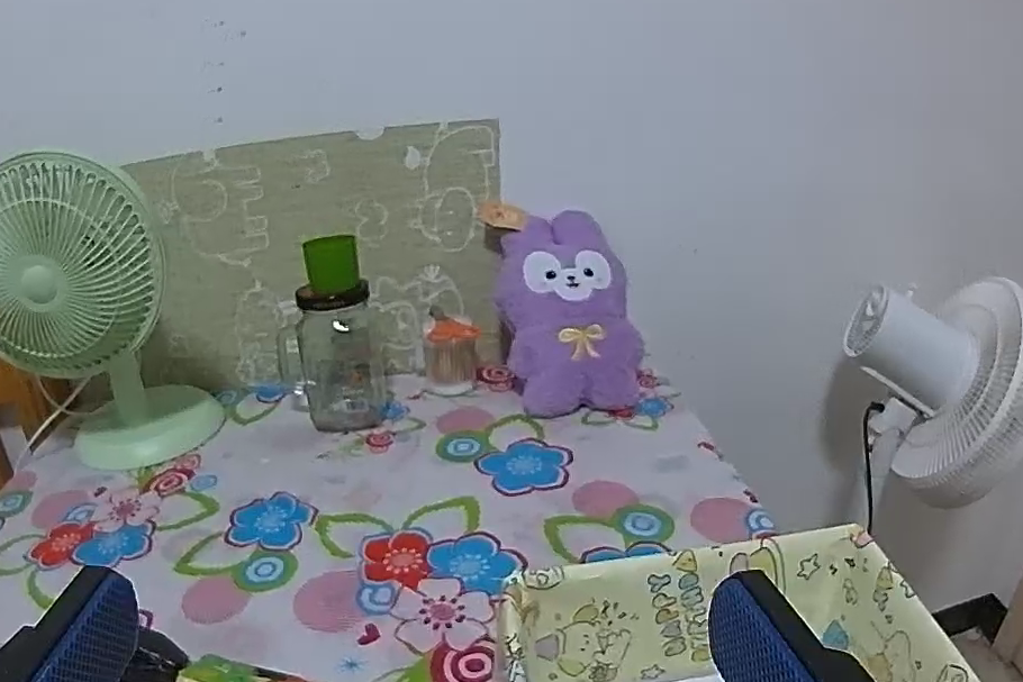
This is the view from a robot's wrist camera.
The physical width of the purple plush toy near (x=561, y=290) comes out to 4.7 in.
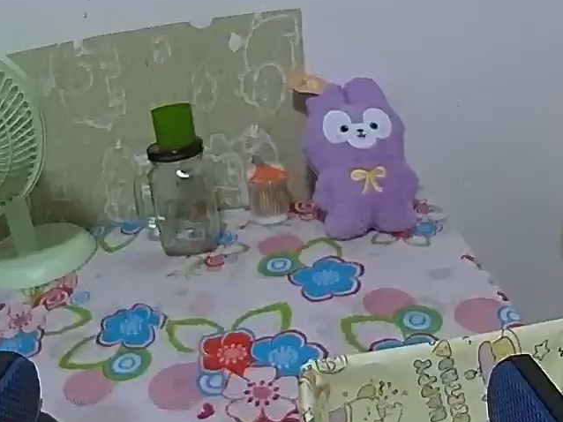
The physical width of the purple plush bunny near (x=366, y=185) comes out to 4.8 in.
